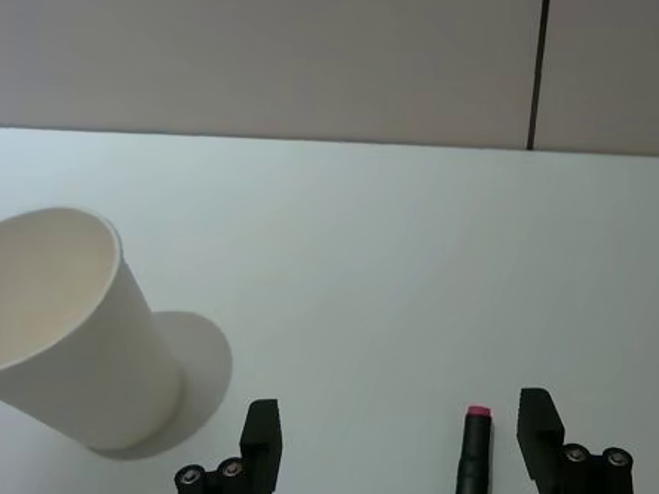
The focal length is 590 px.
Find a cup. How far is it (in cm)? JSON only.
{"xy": [34, 313], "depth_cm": 30.5}
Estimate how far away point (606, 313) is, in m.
0.367
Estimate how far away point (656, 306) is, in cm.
36.8
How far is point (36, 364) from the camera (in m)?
0.236
